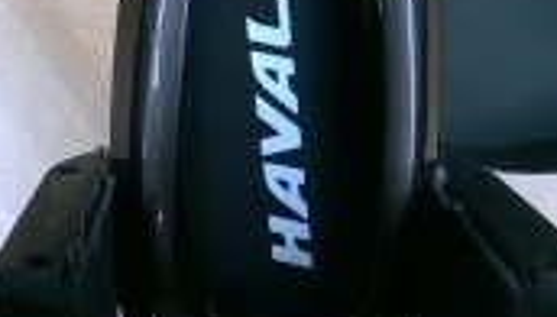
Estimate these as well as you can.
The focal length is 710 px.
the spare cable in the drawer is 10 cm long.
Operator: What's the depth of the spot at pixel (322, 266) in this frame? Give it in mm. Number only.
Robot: 83
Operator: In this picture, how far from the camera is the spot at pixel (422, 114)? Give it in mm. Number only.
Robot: 81
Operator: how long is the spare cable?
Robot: the spare cable is 10 cm long.
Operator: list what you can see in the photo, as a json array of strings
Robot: ["dark object with white lettering and glossy edges", "two black gripper fingers", "dark teal object", "pale surface"]
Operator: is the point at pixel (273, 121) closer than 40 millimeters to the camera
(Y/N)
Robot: N
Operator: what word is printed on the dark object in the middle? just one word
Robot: haval
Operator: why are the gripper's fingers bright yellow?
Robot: they aren't yellow, the gripper's fingers are black.
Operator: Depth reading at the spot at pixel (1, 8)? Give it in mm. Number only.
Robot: 167
